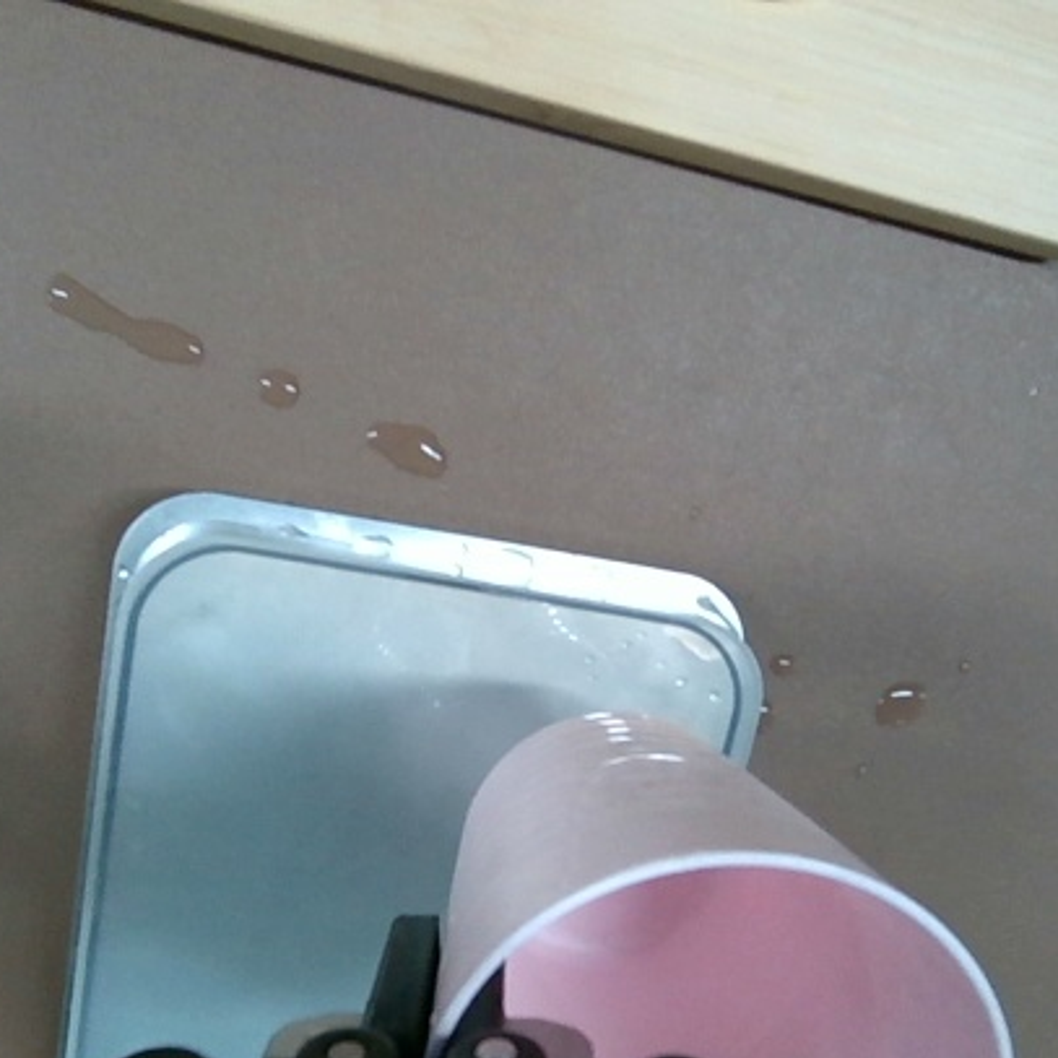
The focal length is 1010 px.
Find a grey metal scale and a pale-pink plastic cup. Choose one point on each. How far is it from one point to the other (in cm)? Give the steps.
Grey metal scale: at (253, 755), depth ≈ 21.2 cm
Pale-pink plastic cup: at (710, 1002), depth ≈ 20.4 cm
Offset in the image plane ≈ 10.7 cm
Depth offset = 21.2 - 20.4 = 0.8 cm
Total distance = sqrt(offset in the image plane^2 + depth offset^2) = sqrt(10.7^2 + 0.8^2) = 10.7 cm
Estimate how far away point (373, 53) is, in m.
0.21
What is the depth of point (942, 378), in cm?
26.1
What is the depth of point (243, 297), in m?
0.23
